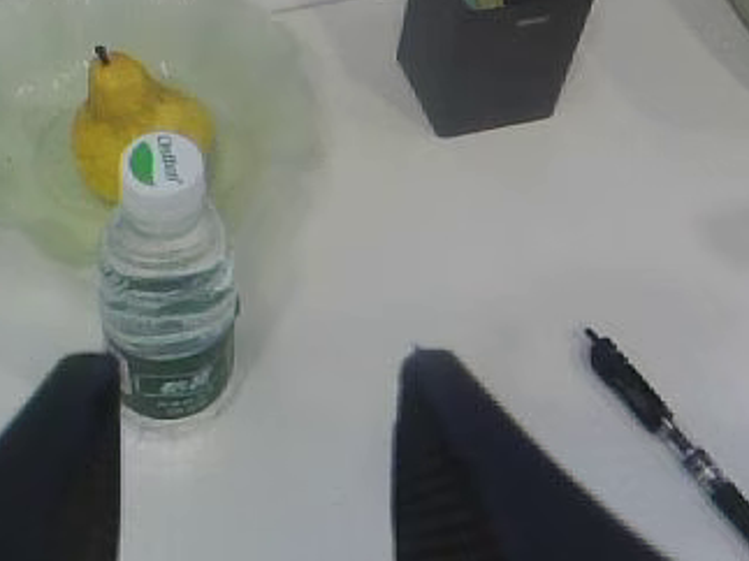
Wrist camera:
Edge to edge, the bottle spans 2 inches.
The distance from the camera to the pen holder is 24 inches.
Between the bottle and the pear located at (124,107), the greater distance from the camera belongs to the pear.
The real-world distance between the pear located at (124,107) and the bottle located at (170,300) is approximately 6 inches.
